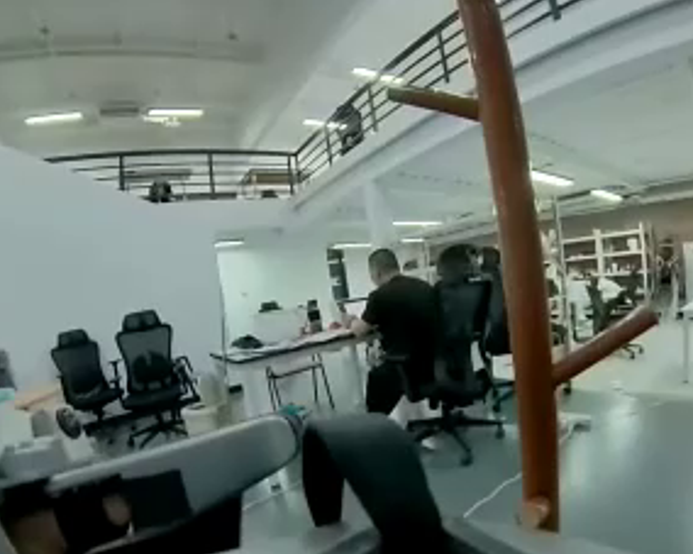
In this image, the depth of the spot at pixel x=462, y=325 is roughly 6 ft.
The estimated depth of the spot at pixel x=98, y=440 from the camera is 10 ft.
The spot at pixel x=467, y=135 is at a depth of 11 ft.
